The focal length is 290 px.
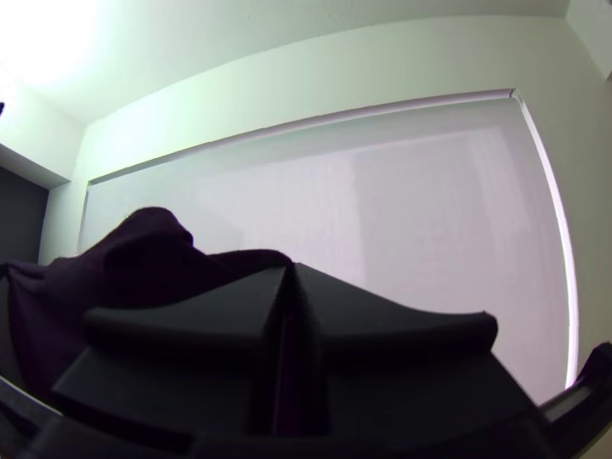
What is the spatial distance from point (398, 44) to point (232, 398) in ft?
3.726

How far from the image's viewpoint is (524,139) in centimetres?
69.5

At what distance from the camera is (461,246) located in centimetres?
70.4

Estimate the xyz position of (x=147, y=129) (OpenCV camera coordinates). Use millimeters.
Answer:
(-710, -432, 1111)

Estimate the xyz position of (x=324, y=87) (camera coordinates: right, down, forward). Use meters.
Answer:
(0.066, -0.477, 0.907)

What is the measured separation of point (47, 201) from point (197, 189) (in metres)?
1.262

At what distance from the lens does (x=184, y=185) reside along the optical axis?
971 millimetres

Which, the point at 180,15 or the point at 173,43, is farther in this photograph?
the point at 173,43

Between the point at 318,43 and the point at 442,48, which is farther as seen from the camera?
the point at 318,43

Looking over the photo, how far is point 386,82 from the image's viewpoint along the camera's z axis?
84.9cm

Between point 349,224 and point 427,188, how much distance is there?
243 mm

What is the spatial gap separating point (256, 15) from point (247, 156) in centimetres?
57.8

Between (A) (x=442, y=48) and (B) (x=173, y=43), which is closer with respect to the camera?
(A) (x=442, y=48)

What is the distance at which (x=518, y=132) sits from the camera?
70.6 cm

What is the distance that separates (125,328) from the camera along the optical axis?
0.038 metres

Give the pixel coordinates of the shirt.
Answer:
[131, 263]

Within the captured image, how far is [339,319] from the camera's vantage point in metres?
0.052

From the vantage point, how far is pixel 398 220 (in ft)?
2.503
